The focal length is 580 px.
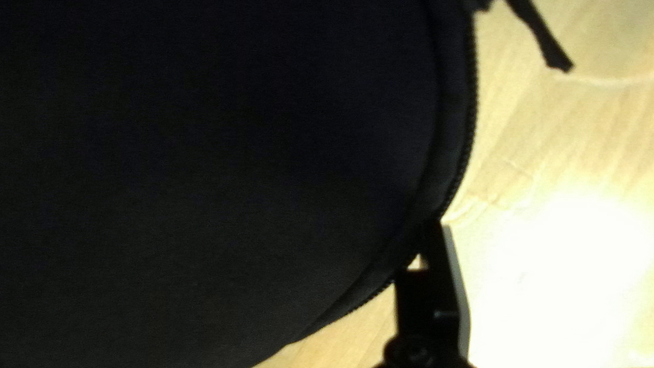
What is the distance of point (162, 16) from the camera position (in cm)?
12.6

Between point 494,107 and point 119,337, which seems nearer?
point 119,337

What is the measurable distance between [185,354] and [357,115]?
0.08 meters

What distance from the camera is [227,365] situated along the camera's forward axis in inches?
6.45

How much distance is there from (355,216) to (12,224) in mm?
80

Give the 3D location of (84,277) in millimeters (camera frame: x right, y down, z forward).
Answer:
(-59, 23, 146)

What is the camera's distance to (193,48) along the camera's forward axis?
5.06 inches

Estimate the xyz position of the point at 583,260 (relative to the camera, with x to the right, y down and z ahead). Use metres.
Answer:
(0.106, 0.032, 0.232)

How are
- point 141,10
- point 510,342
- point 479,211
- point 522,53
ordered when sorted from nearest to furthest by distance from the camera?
point 141,10, point 522,53, point 479,211, point 510,342

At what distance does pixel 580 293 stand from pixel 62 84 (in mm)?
209

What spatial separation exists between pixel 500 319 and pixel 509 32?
124mm

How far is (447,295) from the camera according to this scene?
0.367ft

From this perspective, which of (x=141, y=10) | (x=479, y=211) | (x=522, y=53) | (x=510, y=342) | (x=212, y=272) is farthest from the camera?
(x=510, y=342)

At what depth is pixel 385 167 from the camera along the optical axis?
0.14 m

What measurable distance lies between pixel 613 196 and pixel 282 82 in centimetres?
15.3

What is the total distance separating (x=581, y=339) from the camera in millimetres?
247

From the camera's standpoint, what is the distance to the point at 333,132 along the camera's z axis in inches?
5.37

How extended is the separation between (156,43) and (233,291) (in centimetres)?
6.3

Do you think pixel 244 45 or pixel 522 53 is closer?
pixel 244 45

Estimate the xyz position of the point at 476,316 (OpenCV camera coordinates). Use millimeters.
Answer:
(66, 59, 250)

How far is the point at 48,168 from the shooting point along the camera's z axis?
0.14 metres

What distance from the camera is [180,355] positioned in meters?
0.16
